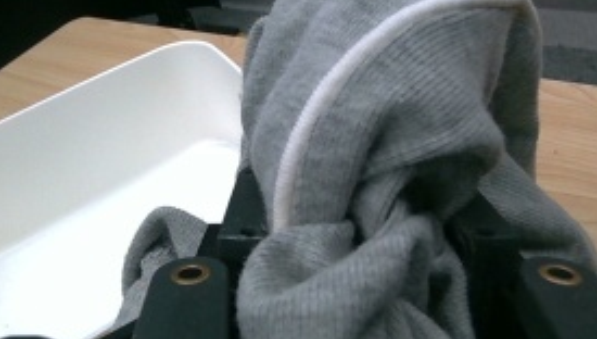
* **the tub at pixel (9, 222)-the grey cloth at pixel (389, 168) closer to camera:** grey cloth
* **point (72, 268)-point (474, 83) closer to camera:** point (474, 83)
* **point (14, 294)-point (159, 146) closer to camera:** point (14, 294)
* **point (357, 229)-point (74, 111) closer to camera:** point (357, 229)
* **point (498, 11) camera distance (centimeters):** 7.9
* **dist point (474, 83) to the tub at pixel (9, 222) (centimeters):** 38.5
